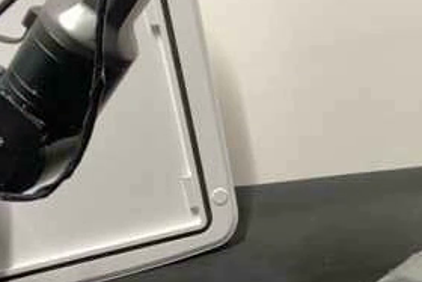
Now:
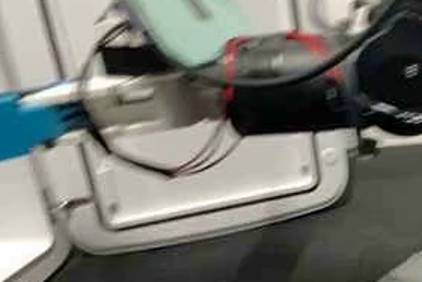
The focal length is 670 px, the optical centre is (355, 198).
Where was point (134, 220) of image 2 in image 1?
[13, 270]
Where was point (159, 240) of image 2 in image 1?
out of view
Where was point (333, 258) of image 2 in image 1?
out of view
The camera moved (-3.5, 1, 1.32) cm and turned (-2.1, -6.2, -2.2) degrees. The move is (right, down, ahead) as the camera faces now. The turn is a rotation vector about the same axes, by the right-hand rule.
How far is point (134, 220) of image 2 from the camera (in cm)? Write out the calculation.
Match in image 1: (13, 270)
Lens distortion: too large to triangulate
Estimated depth ≈ 63.4 cm
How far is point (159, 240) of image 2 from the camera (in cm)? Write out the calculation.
Match in image 1: out of view, so can't triangulate
Estimated depth ≈ 64.1 cm
